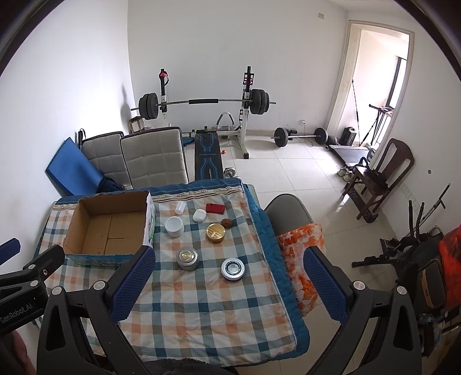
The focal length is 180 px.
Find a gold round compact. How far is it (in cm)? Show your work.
Position in the image: (215, 231)
Edge pixels: (206, 233), (225, 233)
Apparent size = 225 - 206 = 19 px
Actual size ≈ 6.6 cm
Depth = focal length * actual size / apparent size = 180 * 6.6 / 19 = 62.5 cm
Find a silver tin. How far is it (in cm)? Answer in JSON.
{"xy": [232, 267], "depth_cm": 52.9}
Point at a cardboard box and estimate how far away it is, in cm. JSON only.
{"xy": [109, 227], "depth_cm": 59.9}
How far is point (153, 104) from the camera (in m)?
1.67
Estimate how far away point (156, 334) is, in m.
0.36
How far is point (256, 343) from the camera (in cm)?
37.0
